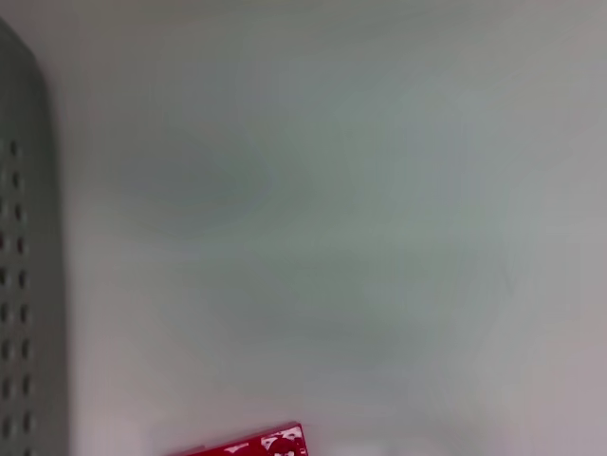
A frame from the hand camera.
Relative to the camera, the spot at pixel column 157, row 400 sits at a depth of twenty centimetres.
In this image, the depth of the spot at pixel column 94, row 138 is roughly twenty-one centimetres.
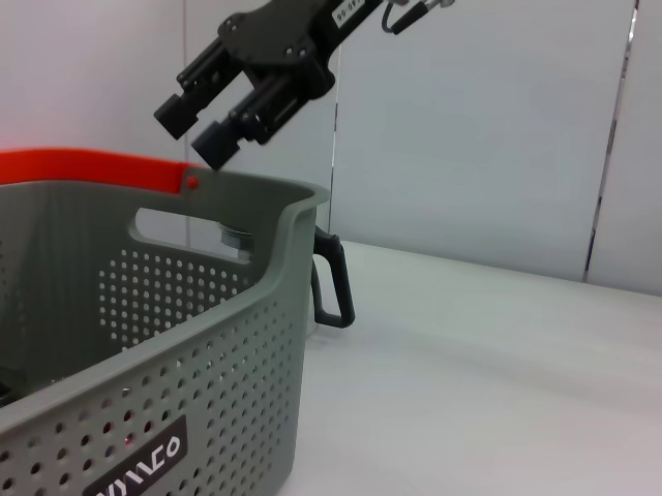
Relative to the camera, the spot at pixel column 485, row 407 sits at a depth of fifty-one centimetres.
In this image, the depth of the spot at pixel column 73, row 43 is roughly fifty centimetres.
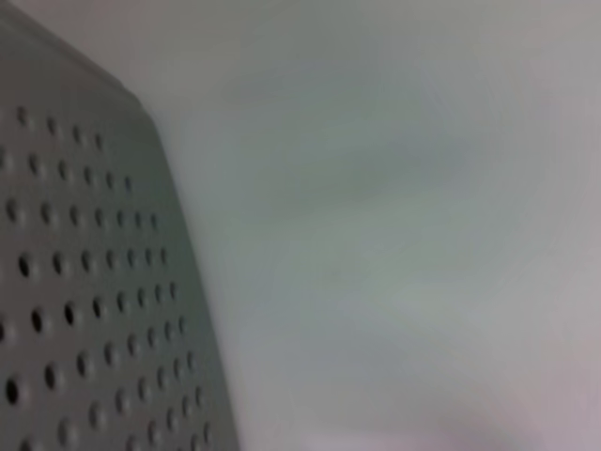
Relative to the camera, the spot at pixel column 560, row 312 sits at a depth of eighteen centimetres.
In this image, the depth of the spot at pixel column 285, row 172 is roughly nineteen centimetres.
